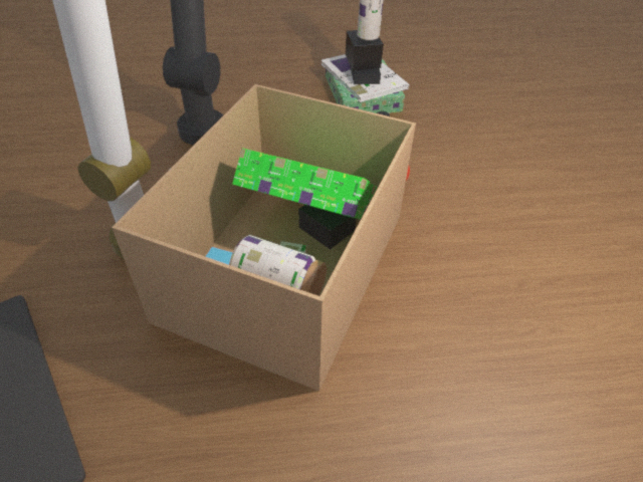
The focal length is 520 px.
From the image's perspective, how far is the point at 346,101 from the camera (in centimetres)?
122.4

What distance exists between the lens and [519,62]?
1462 millimetres

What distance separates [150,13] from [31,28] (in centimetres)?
35.0

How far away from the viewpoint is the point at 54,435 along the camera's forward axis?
695 mm

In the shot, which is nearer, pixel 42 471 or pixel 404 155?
pixel 42 471

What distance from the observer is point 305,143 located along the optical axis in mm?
972

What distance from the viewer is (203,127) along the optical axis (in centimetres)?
115.4

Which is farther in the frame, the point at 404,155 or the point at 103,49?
the point at 404,155

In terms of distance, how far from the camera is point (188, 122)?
3.787ft

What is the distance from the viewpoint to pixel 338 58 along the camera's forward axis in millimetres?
1340

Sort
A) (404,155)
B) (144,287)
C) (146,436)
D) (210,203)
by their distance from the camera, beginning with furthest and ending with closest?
1. (210,203)
2. (404,155)
3. (144,287)
4. (146,436)

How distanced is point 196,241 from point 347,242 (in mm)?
274

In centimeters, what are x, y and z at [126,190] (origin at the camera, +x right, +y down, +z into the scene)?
(-31.6, -8.2, 83.3)

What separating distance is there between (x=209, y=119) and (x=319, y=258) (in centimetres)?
44.7

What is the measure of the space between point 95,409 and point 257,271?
30.5 centimetres

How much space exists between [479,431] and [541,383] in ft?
0.43

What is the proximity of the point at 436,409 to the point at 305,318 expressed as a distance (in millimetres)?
258

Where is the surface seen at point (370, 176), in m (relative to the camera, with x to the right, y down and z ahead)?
(0.091, -0.121, 0.964)

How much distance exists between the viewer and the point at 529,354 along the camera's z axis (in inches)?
31.81

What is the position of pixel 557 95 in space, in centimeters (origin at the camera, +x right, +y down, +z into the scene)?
(61.4, -37.8, 134.3)

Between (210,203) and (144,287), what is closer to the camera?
(144,287)

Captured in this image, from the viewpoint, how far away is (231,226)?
38.87 inches

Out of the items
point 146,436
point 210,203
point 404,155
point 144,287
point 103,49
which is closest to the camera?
point 103,49
